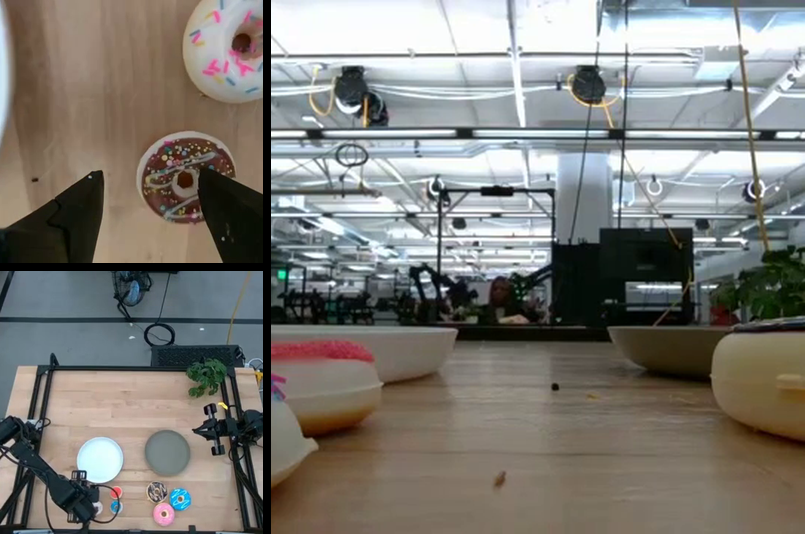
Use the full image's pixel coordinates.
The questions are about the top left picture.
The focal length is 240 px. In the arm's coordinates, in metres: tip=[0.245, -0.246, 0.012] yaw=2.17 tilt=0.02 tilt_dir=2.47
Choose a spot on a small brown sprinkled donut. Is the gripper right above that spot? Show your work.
Small brown sprinkled donut: pixel (184, 179)
Where the gripper would land: (148, 174)
Gap right in the image ~ 0.017 m
Gap up in the image ~ -0.003 m
Image right, in the arm's axes = (cos(yaw), sin(yaw)) = (cos(2.17), sin(2.17)) = (-0.564, 0.826)
Image up, in the arm's axes = (-sin(yaw), cos(yaw)) = (-0.826, -0.564)
Move = gap right * image right + gap up * image up = 0.017 * (-0.564, 0.826) + (-0.003) * (-0.826, -0.564) = (-0.007, 0.016) m
Goal = tip + move = (0.245, -0.246) + (-0.007, 0.016) = (0.238, -0.230) m
Length of the move = sqrt((-0.007)**2 + 0.016**2) = 0.017 m
Lined up (within 0.02 m)? 0.017 < 0.02, so yes
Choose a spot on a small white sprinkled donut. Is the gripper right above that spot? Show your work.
Small white sprinkled donut: pixel (250, 44)
Where the gripper would land: (148, 174)
Gap right in the image ~ 0.044 m
Gap up in the image ~ 0.057 m
Image right, in the arm's axes = (cos(yaw), sin(yaw)) = (cos(2.17), sin(2.17)) = (-0.564, 0.826)
Image up, in the arm's axes = (-sin(yaw), cos(yaw)) = (-0.826, -0.564)
Move = gap right * image right + gap up * image up = 0.044 * (-0.564, 0.826) + 0.057 * (-0.826, -0.564) = (-0.072, 0.004) m
Goal = tip + move = (0.245, -0.246) + (-0.072, 0.004) = (0.173, -0.242) m
Length of the move = sqrt((-0.072)**2 + 0.004**2) = 0.072 m
Lined up (within 0.02 m)? 0.072 >= 0.02, so no
